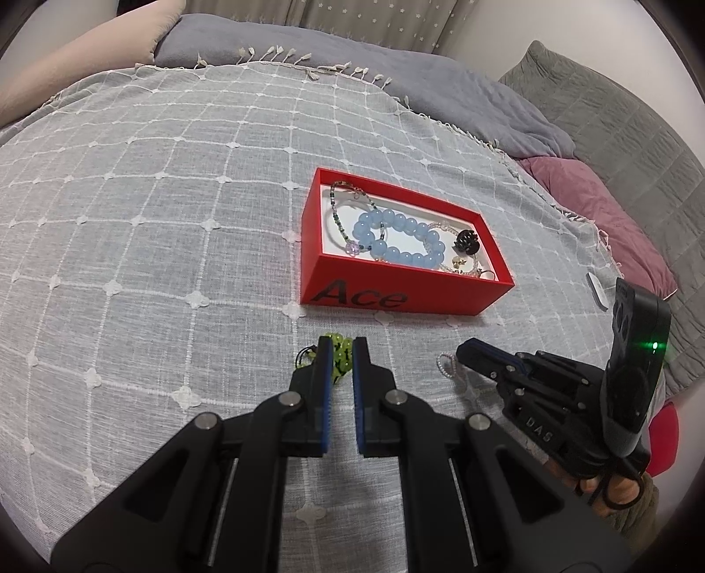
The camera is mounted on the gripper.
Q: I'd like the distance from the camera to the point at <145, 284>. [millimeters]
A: Roughly 164 mm
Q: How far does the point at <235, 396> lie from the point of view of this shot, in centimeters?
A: Roughly 14.8 cm
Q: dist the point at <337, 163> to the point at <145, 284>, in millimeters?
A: Roughly 254 mm
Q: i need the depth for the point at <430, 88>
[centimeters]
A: Roughly 68.9 cm
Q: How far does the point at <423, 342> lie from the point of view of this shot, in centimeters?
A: Roughly 21.3 cm
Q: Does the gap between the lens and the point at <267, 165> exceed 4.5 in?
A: Yes
